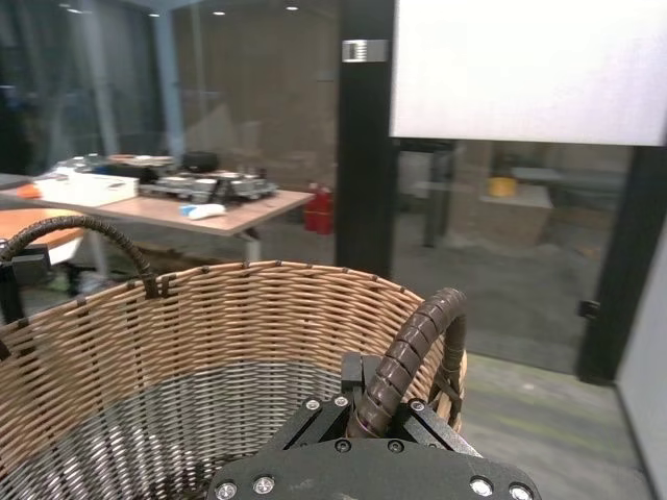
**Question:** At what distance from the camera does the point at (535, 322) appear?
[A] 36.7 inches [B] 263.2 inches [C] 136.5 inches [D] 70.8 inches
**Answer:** D

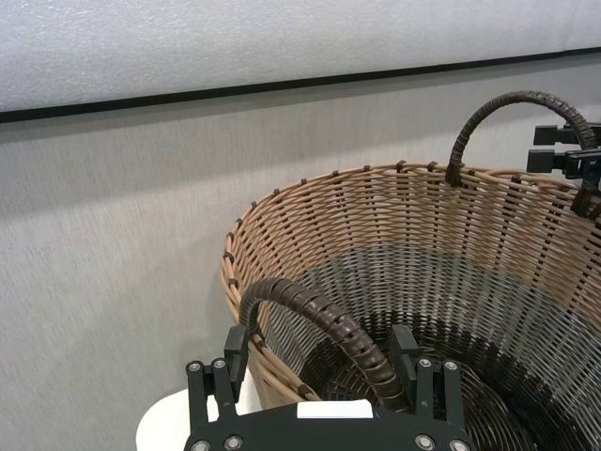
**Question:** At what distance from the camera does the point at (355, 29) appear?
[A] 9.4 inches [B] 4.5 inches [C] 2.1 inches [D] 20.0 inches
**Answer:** D

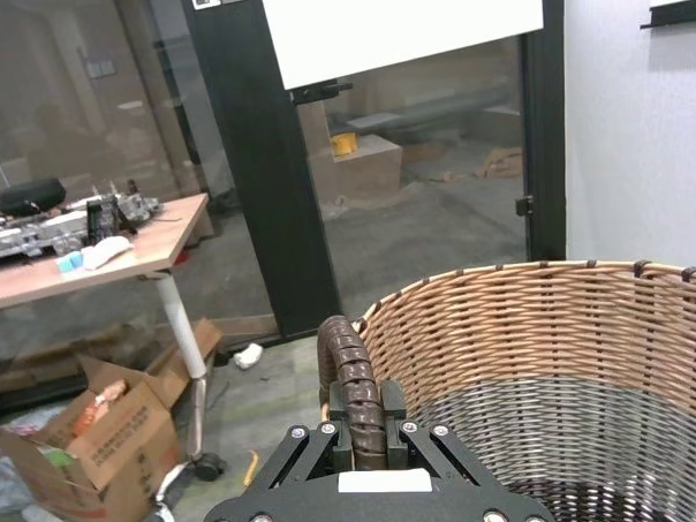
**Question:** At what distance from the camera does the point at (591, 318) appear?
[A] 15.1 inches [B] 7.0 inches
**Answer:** A

